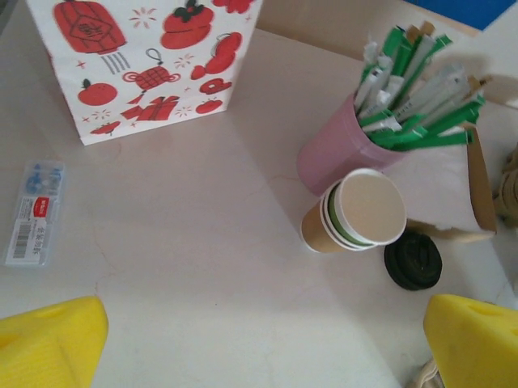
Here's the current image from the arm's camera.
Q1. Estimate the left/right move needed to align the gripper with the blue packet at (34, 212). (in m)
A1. left by 0.254

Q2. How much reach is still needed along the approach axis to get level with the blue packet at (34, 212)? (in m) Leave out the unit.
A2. 0.237

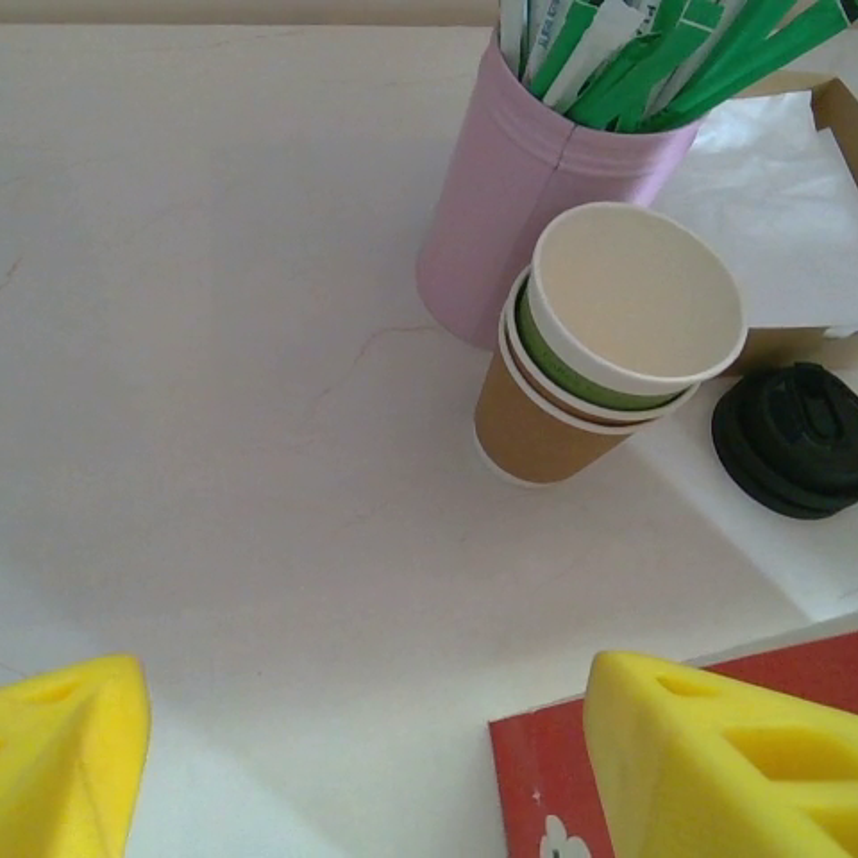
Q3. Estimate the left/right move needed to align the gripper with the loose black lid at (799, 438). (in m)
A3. right by 0.236

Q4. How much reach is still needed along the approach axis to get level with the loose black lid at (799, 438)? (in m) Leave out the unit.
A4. 0.268

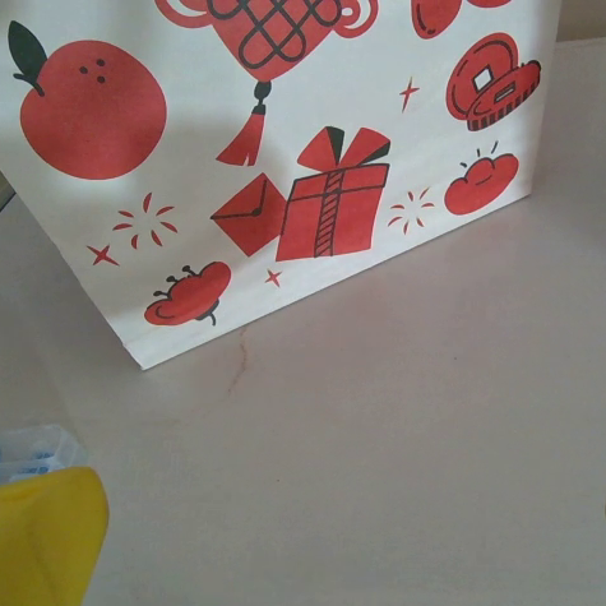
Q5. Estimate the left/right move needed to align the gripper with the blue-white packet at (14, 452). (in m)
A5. left by 0.122

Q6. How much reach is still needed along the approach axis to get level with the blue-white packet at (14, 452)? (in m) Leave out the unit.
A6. 0.069

